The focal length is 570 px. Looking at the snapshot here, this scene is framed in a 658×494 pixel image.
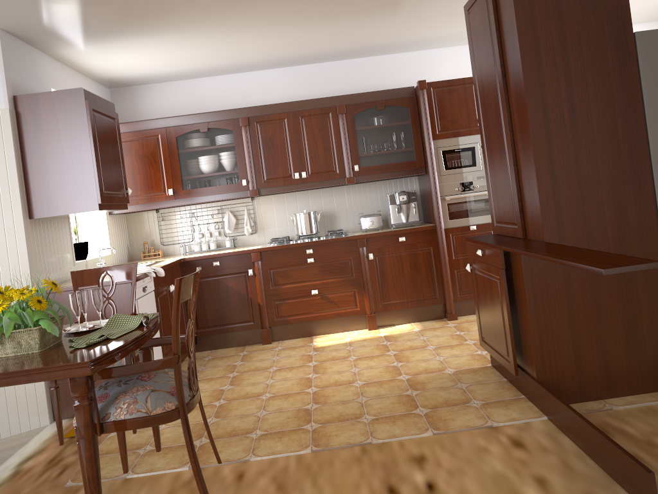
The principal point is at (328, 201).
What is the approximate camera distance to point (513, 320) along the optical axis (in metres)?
2.97

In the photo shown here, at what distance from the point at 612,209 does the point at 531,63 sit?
811 mm

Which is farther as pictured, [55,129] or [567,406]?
[55,129]

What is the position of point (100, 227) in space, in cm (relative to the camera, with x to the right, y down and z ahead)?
(-195, 22, 484)

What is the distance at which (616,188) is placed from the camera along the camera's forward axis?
2.76m

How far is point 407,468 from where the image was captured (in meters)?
2.34

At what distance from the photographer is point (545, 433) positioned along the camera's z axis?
8.20ft

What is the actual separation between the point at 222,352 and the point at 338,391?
5.39 feet

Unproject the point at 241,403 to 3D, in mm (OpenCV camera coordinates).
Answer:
(-522, 1201, 3378)

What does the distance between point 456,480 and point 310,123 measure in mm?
3332

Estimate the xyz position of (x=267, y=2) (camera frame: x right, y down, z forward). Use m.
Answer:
(-0.40, -1.28, 3.66)

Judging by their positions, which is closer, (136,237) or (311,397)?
(311,397)

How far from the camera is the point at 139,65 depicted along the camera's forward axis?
4696 mm

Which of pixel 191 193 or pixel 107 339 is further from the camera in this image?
pixel 191 193

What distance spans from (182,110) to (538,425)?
4.10 metres

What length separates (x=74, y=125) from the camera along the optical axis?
3.56m

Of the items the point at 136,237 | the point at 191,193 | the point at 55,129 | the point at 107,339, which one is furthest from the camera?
the point at 136,237

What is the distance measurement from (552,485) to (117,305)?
8.60 ft

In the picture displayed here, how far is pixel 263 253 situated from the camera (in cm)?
482

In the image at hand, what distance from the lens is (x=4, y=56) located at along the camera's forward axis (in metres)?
3.51

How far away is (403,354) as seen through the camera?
13.0 ft

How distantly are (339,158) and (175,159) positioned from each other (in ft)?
4.66

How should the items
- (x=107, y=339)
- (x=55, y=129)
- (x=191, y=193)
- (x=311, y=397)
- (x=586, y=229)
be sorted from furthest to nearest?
(x=191, y=193)
(x=55, y=129)
(x=311, y=397)
(x=586, y=229)
(x=107, y=339)
